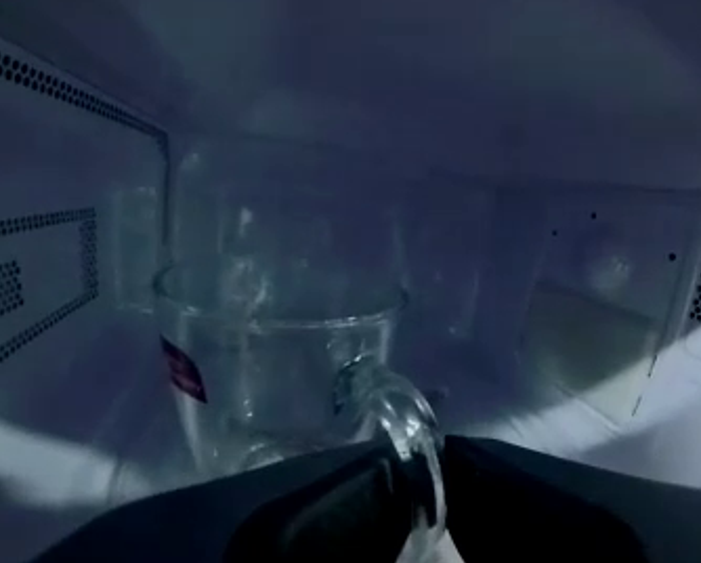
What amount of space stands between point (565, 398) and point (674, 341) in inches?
3.77

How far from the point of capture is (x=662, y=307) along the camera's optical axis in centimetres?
12.2

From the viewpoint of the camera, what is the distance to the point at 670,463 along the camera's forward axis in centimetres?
10.5

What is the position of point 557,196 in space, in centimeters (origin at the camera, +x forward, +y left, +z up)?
(20.8, -15.8, 6.8)

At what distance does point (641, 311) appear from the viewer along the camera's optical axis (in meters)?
0.14

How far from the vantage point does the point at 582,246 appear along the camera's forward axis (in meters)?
0.18

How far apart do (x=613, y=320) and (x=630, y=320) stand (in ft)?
0.04

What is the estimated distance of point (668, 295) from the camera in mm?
119

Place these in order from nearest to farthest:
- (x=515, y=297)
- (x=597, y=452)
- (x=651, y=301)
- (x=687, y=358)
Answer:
(x=687, y=358) < (x=651, y=301) < (x=597, y=452) < (x=515, y=297)

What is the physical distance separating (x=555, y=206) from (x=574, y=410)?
0.16m

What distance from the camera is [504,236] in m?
0.27

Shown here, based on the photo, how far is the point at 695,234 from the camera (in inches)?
4.06

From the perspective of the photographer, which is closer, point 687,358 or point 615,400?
point 687,358

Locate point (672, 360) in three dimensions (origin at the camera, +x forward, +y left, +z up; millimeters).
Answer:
(113, -171, -44)

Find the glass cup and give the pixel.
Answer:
[273, 362]

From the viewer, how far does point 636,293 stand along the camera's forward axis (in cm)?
13.9

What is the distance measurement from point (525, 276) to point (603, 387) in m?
0.11

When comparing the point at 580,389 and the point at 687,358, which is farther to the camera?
the point at 580,389
